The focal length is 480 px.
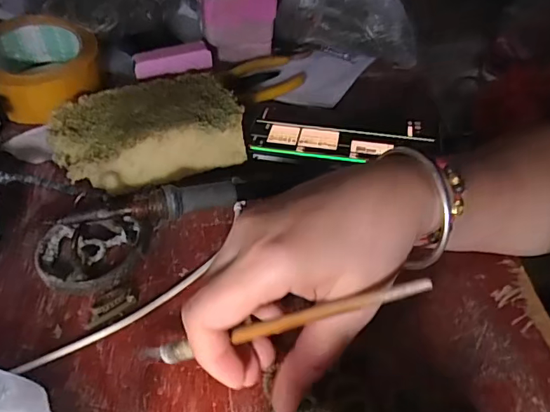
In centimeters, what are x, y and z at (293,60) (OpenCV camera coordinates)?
(2.0, -15.6, 50.9)

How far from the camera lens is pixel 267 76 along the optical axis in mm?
479

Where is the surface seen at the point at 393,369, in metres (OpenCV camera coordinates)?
(0.063, 0.088, 0.254)

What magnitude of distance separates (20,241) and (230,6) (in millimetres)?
280

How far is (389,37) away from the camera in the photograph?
1.626 feet

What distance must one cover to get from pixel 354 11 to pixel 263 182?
9.01 inches

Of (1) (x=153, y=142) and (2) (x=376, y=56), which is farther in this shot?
(2) (x=376, y=56)

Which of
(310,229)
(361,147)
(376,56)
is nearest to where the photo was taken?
(310,229)

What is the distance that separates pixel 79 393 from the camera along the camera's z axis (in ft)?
0.85

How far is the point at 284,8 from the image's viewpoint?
1.604ft

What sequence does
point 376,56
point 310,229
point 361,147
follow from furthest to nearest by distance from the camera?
1. point 376,56
2. point 361,147
3. point 310,229

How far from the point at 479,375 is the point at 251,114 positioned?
0.29 meters

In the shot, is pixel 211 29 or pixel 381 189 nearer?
pixel 381 189

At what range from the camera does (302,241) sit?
0.670 feet

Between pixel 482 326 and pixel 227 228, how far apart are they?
0.18 metres

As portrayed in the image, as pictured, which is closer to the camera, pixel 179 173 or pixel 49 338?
pixel 49 338

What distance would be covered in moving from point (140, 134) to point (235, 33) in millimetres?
191

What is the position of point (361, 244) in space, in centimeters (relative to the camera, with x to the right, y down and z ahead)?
(3.8, 1.7, 21.0)

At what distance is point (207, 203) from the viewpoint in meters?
0.32

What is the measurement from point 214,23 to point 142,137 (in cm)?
18.0

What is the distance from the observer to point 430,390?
25.2cm

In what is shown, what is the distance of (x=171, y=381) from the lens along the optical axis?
0.26m

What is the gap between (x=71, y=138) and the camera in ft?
1.15
